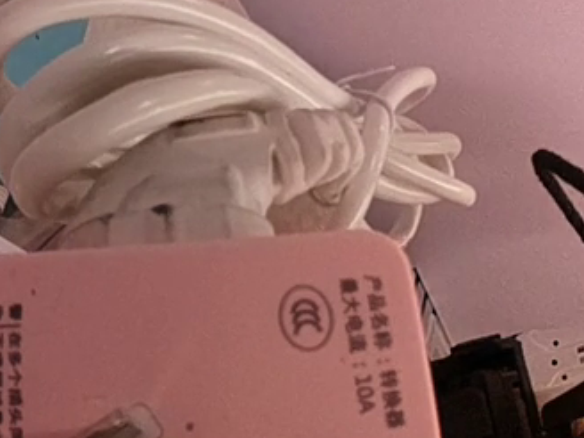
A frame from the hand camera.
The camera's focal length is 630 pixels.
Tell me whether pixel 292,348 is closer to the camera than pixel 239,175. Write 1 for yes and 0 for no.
1

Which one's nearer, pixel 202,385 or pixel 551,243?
pixel 202,385

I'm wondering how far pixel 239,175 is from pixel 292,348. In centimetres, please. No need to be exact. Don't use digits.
three centimetres

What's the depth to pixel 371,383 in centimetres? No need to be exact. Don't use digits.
seven centimetres

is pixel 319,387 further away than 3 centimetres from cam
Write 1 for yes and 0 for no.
1

